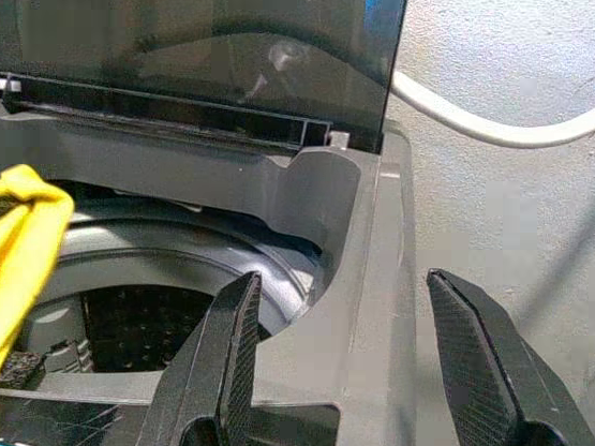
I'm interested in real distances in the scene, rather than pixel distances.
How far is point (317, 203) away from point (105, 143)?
223 millimetres

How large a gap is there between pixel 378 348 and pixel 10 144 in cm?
43.1

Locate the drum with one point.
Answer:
[159, 323]

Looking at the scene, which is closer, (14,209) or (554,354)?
(14,209)

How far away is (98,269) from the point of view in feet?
1.73

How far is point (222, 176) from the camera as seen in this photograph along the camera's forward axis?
41.7cm

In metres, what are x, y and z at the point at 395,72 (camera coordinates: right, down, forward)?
(0.082, -0.128, 0.369)

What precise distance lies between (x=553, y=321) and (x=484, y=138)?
0.35m

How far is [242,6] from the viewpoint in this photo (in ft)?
1.24

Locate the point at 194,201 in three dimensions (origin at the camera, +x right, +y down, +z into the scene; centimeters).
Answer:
(-10.4, -2.2, 43.7)

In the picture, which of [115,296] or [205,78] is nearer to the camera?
[205,78]

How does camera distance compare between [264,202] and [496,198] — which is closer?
[264,202]

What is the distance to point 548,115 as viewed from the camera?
0.49 m

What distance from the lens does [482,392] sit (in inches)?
3.07

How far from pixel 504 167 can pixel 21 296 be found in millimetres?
508

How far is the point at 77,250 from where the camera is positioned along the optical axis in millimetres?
505

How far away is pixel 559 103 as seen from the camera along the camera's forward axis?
1.584 feet

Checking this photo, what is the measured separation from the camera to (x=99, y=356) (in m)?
0.61
